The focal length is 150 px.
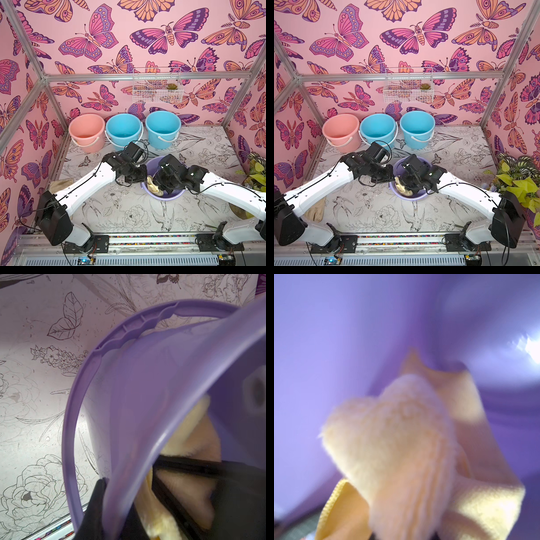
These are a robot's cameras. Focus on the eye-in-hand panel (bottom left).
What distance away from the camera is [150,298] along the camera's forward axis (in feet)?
0.91

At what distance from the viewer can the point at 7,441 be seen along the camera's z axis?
189mm

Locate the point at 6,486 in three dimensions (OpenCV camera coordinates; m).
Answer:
(-0.190, 0.112, 0.201)

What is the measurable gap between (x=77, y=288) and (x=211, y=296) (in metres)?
0.33

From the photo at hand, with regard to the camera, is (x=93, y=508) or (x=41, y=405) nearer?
(x=93, y=508)

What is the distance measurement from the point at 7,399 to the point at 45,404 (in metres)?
0.05

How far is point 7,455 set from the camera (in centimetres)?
19.3

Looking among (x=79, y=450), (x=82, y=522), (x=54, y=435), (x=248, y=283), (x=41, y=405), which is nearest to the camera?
(x=82, y=522)

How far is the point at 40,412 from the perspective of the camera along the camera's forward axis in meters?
0.21

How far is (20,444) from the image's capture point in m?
0.20

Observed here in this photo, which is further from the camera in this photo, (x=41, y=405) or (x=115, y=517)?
(x=41, y=405)

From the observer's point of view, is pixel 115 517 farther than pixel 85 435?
No

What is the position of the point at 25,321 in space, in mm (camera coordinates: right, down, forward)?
(-139, -103, 173)

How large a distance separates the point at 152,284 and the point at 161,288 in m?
0.02

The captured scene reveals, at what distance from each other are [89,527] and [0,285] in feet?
0.80

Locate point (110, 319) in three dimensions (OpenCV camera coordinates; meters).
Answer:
(-0.038, -0.135, 0.241)

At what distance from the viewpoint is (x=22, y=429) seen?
0.647ft

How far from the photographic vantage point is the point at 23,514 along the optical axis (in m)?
0.23

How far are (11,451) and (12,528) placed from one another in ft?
0.42

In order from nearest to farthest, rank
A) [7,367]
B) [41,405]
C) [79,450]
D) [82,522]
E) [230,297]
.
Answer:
[82,522], [7,367], [41,405], [79,450], [230,297]

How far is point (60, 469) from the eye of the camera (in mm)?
246

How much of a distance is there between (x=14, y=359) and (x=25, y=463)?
0.14 meters

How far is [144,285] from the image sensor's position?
265 mm
